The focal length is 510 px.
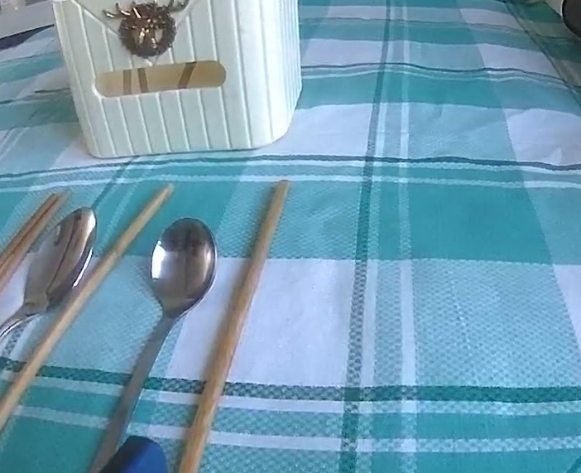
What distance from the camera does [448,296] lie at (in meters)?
0.222

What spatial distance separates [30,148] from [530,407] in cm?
42.1

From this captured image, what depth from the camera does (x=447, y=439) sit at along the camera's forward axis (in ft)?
0.550

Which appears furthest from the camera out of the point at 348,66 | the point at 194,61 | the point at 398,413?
the point at 348,66

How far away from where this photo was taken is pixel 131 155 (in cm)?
36.0

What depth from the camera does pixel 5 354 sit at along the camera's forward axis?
22.3 cm

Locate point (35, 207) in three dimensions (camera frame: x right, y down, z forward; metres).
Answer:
(-0.179, -0.024, 0.324)

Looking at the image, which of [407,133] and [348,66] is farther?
[348,66]

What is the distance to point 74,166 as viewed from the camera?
0.363m

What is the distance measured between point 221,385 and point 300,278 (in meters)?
0.069

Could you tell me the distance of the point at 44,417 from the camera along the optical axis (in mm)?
193

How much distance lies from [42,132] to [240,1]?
0.245m

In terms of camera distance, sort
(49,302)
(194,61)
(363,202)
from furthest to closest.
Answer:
(194,61)
(363,202)
(49,302)

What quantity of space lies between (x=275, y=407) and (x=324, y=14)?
0.557m

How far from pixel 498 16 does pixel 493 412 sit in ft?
1.941

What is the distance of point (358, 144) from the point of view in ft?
1.106

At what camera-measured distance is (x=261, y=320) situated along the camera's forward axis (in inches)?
8.83

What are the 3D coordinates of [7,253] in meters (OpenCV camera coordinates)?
(-0.181, 0.006, 0.287)

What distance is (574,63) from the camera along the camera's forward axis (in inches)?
18.03

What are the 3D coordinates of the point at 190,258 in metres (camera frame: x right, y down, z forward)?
(-0.047, 0.010, 0.236)

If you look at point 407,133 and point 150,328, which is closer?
point 150,328

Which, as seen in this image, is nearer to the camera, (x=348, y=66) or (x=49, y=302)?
(x=49, y=302)

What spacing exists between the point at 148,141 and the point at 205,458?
240 mm
